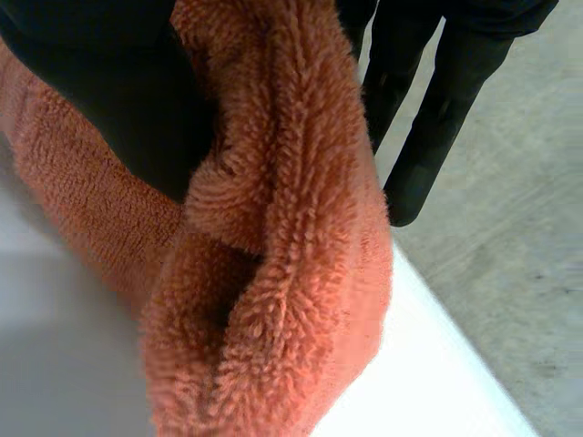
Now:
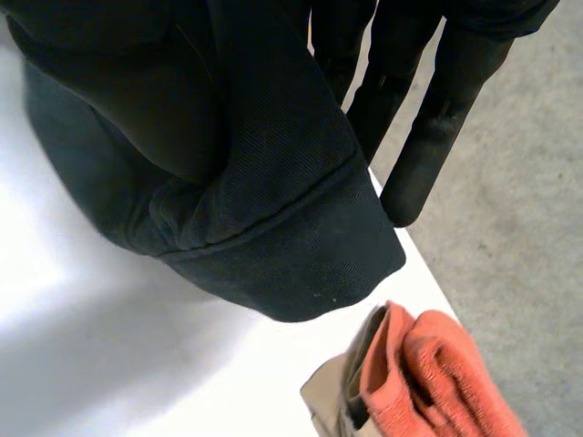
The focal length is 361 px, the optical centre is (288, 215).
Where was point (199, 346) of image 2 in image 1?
out of view
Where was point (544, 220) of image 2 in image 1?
out of view
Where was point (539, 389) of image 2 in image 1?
out of view
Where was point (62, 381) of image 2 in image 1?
out of view
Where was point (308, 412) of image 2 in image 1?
out of view
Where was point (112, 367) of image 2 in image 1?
out of view
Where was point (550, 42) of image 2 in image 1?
out of view
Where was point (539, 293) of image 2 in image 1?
out of view
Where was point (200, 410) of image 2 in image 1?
out of view
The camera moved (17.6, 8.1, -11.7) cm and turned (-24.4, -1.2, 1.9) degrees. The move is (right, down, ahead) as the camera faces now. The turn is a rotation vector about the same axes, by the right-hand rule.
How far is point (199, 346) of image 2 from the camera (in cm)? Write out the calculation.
Match in image 1: out of view, so can't triangulate
Estimated depth ≈ 28.7 cm
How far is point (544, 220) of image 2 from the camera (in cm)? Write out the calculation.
Match in image 1: out of view, so can't triangulate
Estimated depth ≈ 58.4 cm
